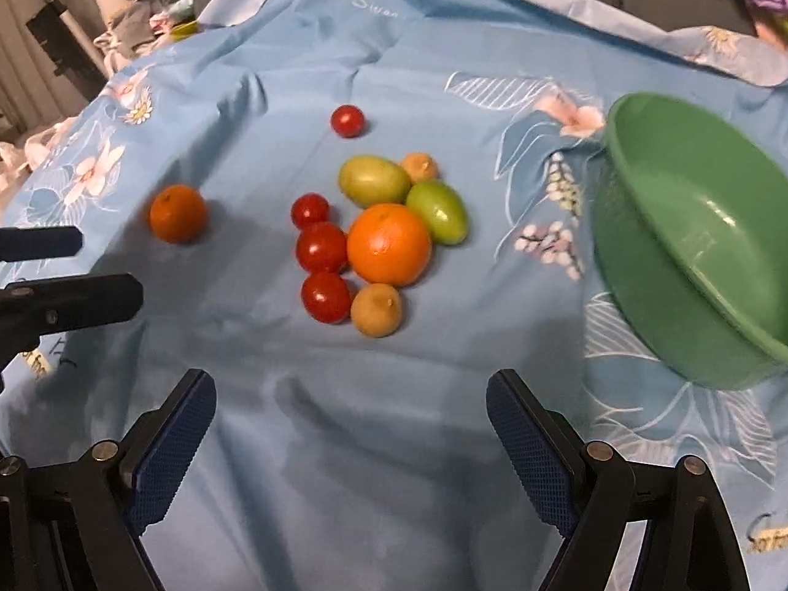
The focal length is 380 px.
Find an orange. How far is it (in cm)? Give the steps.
Location: (389, 245)
Edge pixels: (348, 238), (430, 250)
Size in the image = √((430 - 348)² + (250 - 238)²) = 83 px
Real size ≈ 4.3 cm
Distance from the camera = focal length · real size / size in the image = 380 · 4.3 / 83 = 19.7 cm
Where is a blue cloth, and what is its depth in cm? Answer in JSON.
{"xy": [351, 503], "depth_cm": 14.2}
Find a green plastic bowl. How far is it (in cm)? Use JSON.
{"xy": [668, 210], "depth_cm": 20.3}
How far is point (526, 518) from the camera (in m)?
0.116
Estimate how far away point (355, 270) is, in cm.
19.9
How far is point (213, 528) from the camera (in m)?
0.133
